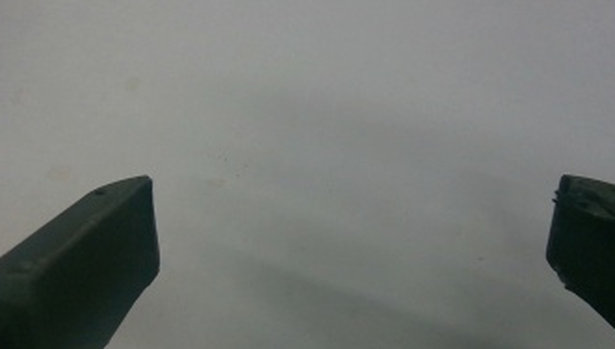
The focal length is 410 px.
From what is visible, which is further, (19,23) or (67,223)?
(19,23)

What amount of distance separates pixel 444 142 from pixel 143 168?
0.105 metres

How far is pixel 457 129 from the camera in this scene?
0.447ft

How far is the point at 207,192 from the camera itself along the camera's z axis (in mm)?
137

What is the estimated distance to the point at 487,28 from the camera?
0.503 ft

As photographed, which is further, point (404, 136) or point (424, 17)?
point (424, 17)

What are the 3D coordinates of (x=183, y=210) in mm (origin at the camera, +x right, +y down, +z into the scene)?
(-41, 12, 135)

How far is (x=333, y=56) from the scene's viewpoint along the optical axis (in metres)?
0.155

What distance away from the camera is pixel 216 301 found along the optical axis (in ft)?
0.397

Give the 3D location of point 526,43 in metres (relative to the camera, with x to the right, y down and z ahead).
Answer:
(0.082, -0.049, 0.148)

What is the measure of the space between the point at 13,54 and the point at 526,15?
0.214 m

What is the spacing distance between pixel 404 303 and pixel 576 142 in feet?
0.257

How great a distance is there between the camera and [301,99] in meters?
0.148

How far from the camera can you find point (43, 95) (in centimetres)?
16.2

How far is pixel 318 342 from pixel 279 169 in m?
0.055

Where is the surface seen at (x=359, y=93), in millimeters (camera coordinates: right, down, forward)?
(19, -30, 147)

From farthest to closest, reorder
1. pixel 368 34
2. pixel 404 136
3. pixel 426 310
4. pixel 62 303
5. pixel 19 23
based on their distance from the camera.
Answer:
pixel 19 23, pixel 368 34, pixel 404 136, pixel 426 310, pixel 62 303

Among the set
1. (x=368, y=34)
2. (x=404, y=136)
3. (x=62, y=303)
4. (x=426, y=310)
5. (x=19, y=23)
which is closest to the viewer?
(x=62, y=303)

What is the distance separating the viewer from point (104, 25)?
0.176 meters

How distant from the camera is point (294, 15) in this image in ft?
0.547

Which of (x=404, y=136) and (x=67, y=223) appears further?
(x=404, y=136)

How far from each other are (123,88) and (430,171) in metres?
0.121

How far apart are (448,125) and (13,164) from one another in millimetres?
158
